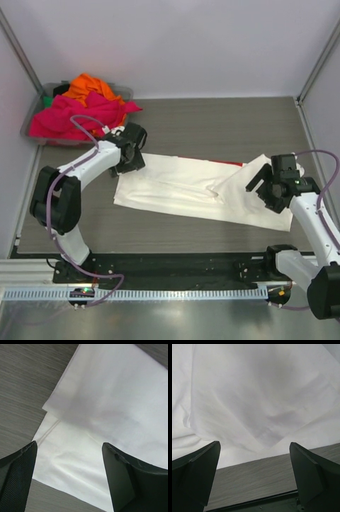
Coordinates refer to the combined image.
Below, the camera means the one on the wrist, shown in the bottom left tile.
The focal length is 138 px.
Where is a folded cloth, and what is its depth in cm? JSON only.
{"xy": [112, 396], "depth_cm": 18.6}
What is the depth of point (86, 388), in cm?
18.3
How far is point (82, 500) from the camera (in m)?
0.26
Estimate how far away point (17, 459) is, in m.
0.10
